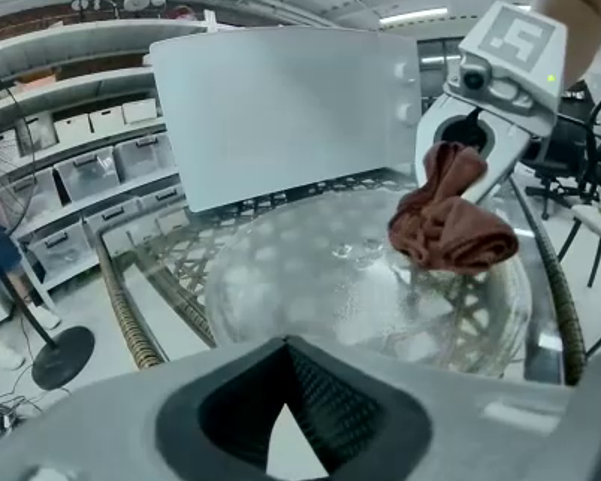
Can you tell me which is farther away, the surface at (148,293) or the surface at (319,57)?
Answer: The surface at (319,57)
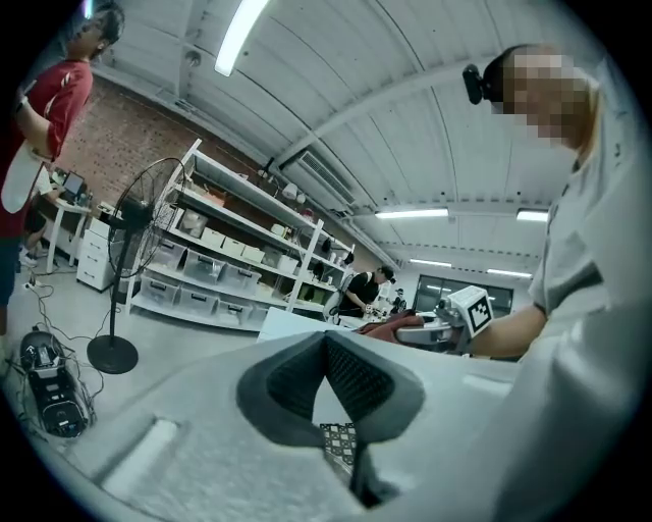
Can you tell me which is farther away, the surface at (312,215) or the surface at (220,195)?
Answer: The surface at (312,215)
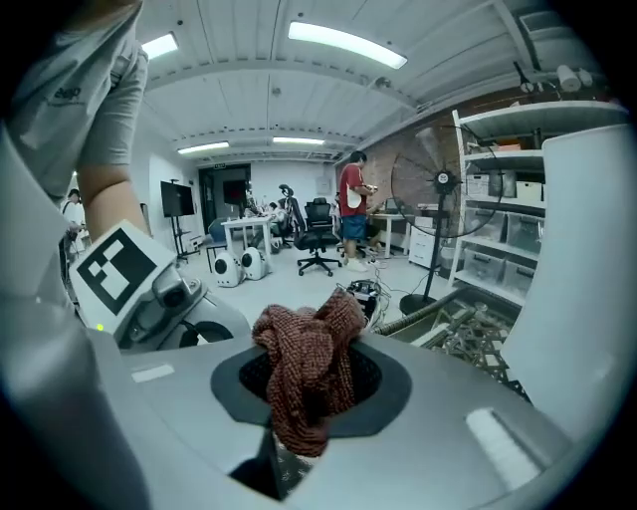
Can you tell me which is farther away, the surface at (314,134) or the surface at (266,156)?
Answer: The surface at (266,156)
